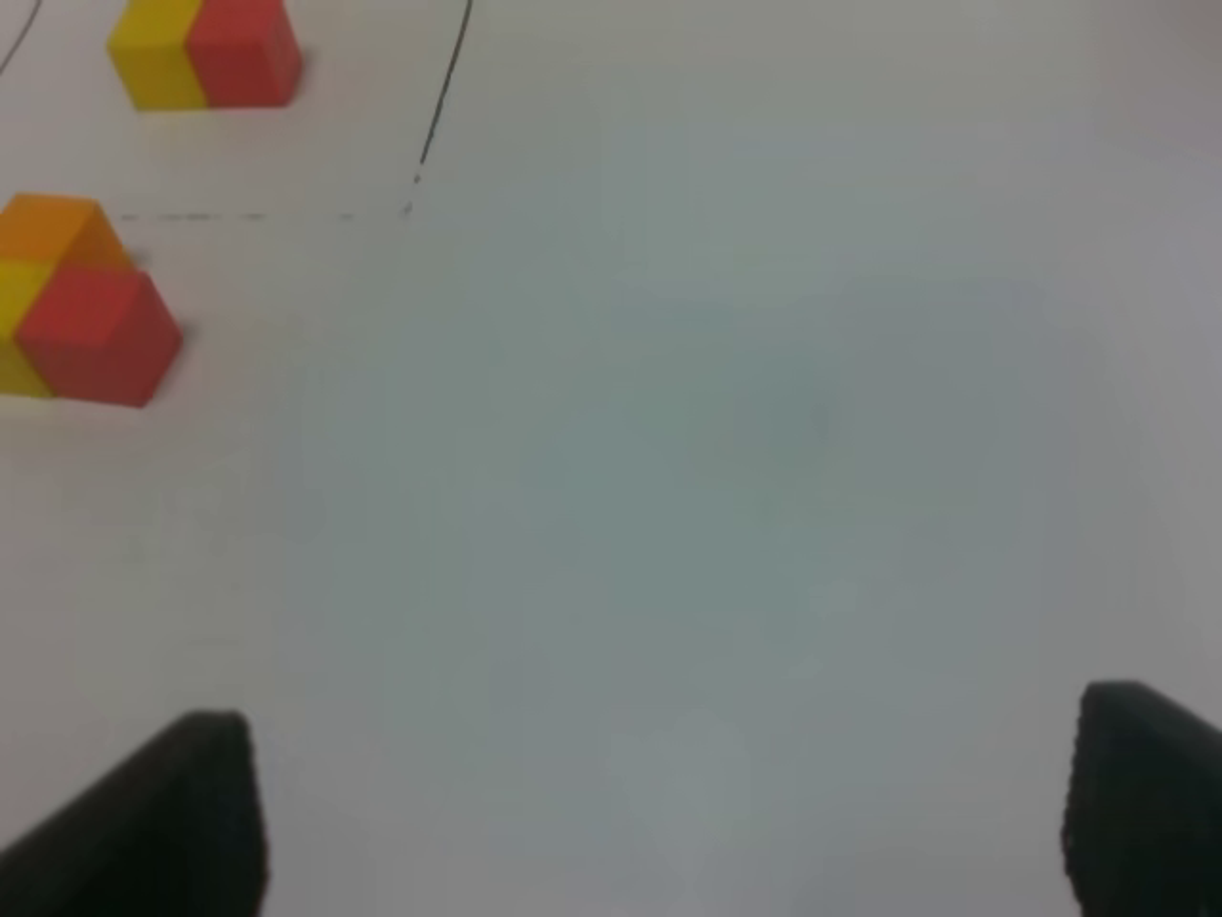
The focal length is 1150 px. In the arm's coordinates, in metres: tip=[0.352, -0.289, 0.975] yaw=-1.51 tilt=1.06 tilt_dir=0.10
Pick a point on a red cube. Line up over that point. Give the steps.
Red cube: pixel (100, 335)
Going straight down, the gripper lands: below the picture
Error right in the picture: about -0.211 m
Error up in the picture: about 0.268 m
Picture right, in the arm's axes = (cos(yaw), sin(yaw)) = (cos(-1.51), sin(-1.51)) = (0.061, -0.998)
Picture up, in the arm's axes = (-sin(yaw), cos(yaw)) = (0.998, 0.061)
Move = error right * picture right + error up * picture up = -0.211 * (0.061, -0.998) + 0.268 * (0.998, 0.061) = (0.255, 0.227) m
Target = tip + move = (0.352, -0.289) + (0.255, 0.227) = (0.607, -0.062) m
Distance to move = sqrt(0.255^2 + 0.227^2) = 0.341 m
Lined up before the move (within 0.02 m)? 0.341 >= 0.02, so no
